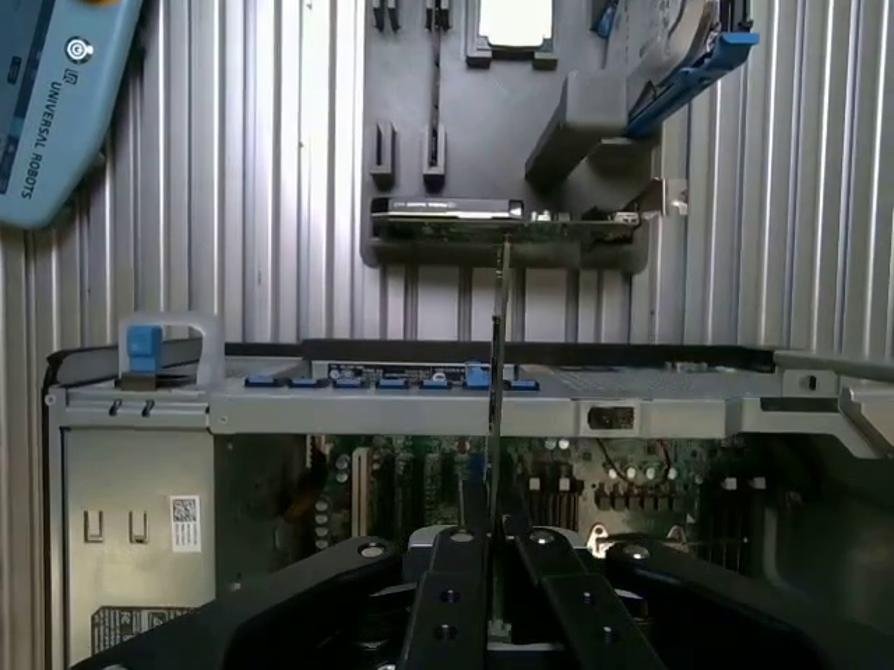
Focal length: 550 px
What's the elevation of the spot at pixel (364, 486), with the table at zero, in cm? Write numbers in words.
Three centimetres.
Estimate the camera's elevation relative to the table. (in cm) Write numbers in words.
Forty-one centimetres.
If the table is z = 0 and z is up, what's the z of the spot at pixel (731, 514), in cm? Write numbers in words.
Two centimetres.
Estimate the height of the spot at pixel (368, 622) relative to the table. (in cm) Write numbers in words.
Thirty-one centimetres.
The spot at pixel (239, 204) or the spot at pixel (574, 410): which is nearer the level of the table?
The spot at pixel (239, 204).
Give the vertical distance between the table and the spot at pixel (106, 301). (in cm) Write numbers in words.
Zero centimetres.
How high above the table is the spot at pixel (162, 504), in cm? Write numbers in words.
Seventeen centimetres.
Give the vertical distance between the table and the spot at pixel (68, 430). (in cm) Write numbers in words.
Seventeen centimetres.
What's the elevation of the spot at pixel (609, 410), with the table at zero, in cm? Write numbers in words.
Seventeen centimetres.
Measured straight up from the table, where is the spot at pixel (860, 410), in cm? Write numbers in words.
Seventeen centimetres.
